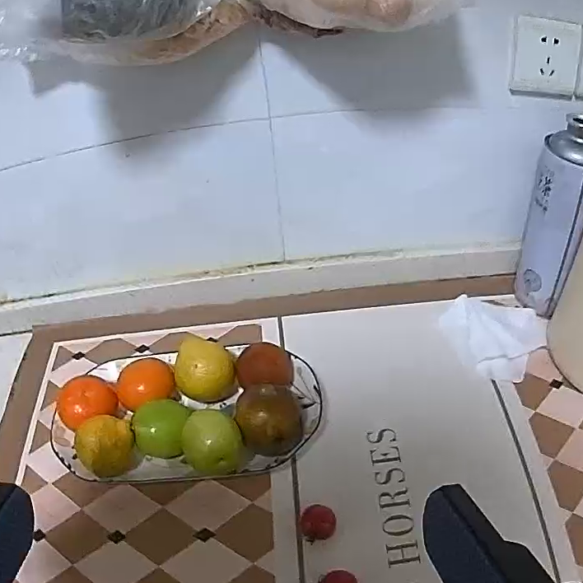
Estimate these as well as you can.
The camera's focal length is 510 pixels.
**If a vertical line swept across the image from right to left, which would it hit last: the brown fruit @ (x=268, y=413) or the green fruit @ (x=158, y=421)?**
the green fruit

**On a mirror-reversed display of this view, which side of the brown fruit @ (x=268, y=413) would the green fruit @ (x=158, y=421) show up on, left or right?**
right

